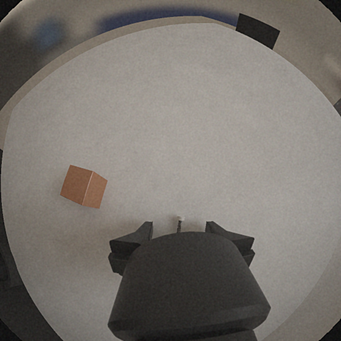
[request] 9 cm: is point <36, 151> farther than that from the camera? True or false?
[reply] true
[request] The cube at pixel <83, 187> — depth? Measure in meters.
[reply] That's 0.110 m.
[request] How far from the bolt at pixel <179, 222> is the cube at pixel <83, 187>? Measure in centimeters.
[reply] Estimated: 9.5 cm.
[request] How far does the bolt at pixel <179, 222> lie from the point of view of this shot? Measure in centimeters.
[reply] Roughly 12.5 cm from the viewpoint.
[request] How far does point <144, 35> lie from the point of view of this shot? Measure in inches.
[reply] Somewhere near 11.9 in.
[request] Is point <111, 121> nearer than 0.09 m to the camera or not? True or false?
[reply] false
